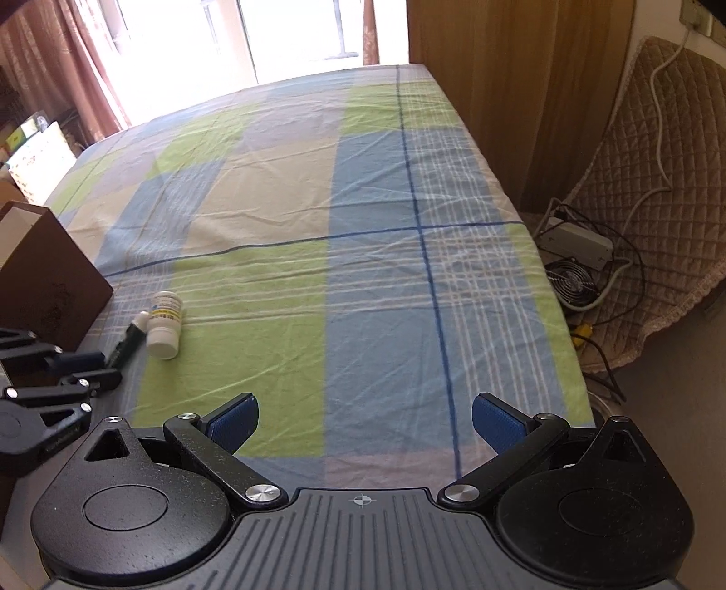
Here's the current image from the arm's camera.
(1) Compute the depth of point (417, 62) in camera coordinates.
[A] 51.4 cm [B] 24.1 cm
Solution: [A]
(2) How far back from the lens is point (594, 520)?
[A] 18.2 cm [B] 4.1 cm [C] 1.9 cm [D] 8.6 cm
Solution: [B]
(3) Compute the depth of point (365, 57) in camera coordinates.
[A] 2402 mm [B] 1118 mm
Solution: [B]
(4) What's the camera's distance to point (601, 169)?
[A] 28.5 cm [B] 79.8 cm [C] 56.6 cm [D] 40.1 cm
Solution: [C]
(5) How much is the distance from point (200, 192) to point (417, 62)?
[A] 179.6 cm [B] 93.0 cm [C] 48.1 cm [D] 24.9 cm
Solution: [C]
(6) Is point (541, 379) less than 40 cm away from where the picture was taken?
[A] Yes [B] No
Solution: [A]
